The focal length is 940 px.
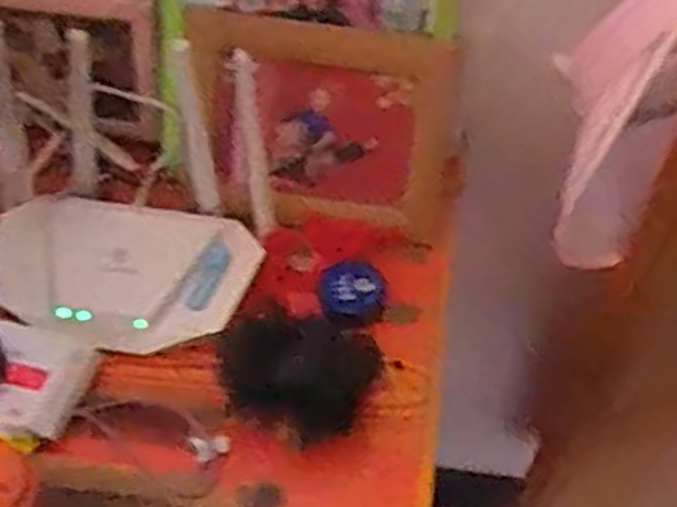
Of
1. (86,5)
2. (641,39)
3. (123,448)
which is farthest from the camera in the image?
(86,5)

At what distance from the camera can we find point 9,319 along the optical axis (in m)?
0.70

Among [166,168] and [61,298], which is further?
[166,168]

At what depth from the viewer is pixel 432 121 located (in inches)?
28.95

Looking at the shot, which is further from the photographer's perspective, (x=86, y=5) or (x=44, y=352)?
(x=86, y=5)

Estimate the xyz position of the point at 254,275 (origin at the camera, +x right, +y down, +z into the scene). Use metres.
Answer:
(-0.065, 0.017, 0.730)

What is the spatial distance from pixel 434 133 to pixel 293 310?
7.06 inches

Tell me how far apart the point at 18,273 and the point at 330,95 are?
0.28 m

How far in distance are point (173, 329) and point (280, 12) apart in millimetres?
258

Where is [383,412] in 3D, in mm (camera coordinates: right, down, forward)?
(33, 116, 683)

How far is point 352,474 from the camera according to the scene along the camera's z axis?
2.154 feet

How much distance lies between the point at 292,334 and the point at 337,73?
0.21 meters

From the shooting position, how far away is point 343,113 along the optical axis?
74.5cm

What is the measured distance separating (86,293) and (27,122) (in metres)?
0.19

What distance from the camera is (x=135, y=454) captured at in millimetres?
658

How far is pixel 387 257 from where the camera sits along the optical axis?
29.35 inches

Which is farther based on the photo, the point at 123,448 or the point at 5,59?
the point at 5,59

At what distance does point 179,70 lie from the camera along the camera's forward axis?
77.1cm

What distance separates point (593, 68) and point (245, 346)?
12.53 inches

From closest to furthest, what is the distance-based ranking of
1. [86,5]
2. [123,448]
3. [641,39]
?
[641,39] < [123,448] < [86,5]

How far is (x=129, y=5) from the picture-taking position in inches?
30.20

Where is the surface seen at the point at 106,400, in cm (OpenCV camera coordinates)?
(-16.6, 10.5, 67.6)

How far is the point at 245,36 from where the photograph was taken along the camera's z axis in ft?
2.43
